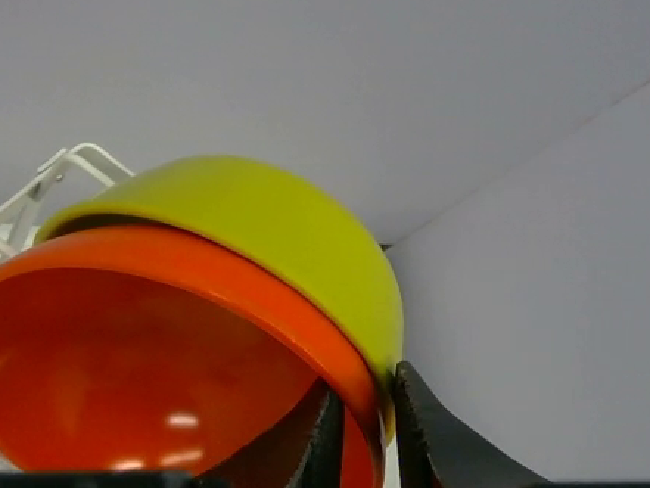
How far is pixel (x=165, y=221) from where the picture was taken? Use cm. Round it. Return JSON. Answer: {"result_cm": 13}
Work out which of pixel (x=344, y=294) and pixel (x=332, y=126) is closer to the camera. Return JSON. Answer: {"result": "pixel (x=344, y=294)"}
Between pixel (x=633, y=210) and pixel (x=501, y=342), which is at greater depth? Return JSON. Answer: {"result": "pixel (x=501, y=342)"}
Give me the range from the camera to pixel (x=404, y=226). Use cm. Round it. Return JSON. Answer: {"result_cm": 64}
